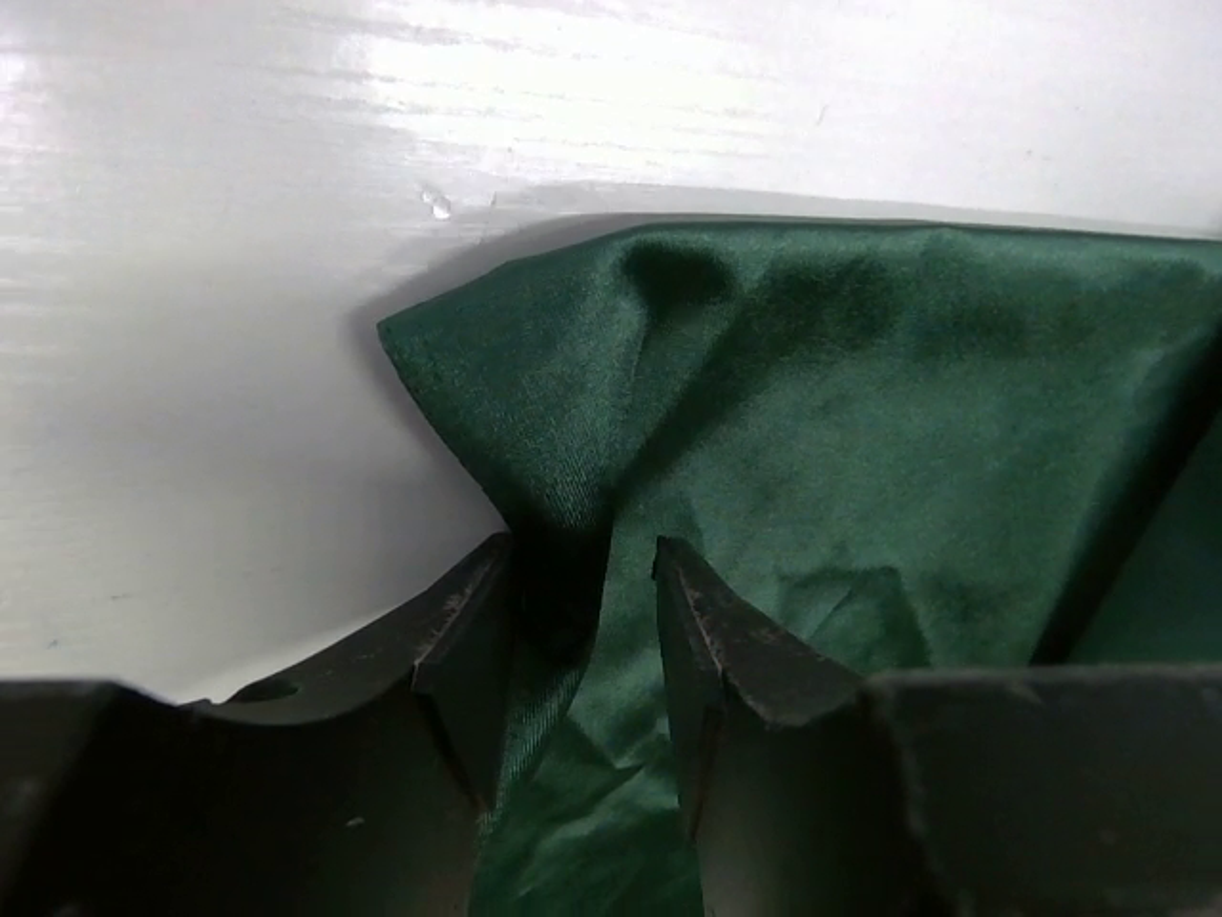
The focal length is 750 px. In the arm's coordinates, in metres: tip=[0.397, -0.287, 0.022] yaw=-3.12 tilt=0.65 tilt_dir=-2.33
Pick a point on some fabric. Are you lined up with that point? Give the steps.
Fabric: at (898, 425)
Where the gripper would land if lowered vertically: (576, 539)
Gap right in the picture: about 0.090 m
Gap up in the picture: about 0.007 m
Picture right, in the arm's axes = (cos(yaw), sin(yaw)) = (cos(-3.12), sin(-3.12)) = (-1.000, -0.022)
Picture up, in the arm's axes = (-sin(yaw), cos(yaw)) = (0.022, -1.000)
Move = gap right * picture right + gap up * picture up = 0.090 * (-1.000, -0.022) + 0.007 * (0.022, -1.000) = (-0.090, -0.009) m
New position = tip + move = (0.397, -0.287) + (-0.090, -0.009) = (0.307, -0.296) m
Length of the move = sqrt((-0.090)^2 + (-0.009)^2) = 0.090 m
Lined up (within 0.02 m)? 0.090 >= 0.02, so no
